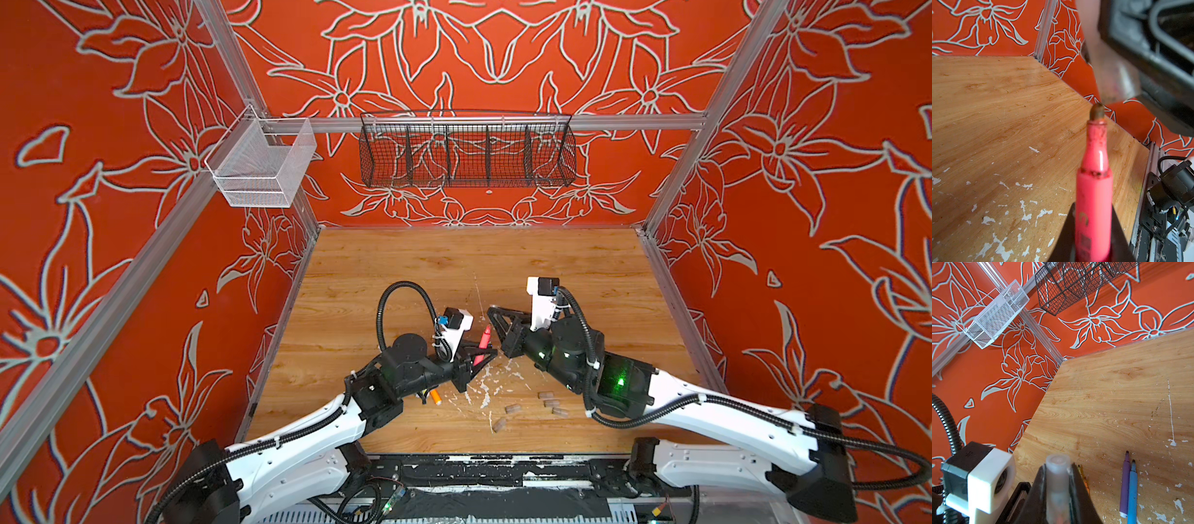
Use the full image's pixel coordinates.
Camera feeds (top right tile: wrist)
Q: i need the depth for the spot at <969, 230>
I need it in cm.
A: ~25.2 centimetres.
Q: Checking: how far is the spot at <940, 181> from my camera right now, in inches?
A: ~11.3 inches.
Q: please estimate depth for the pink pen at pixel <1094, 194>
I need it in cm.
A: ~5.4 centimetres.
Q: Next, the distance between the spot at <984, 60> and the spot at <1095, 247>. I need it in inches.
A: ~26.2 inches.
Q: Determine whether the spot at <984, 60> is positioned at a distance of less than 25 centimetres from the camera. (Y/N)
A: N.
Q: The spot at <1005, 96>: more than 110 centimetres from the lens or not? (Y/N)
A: N.
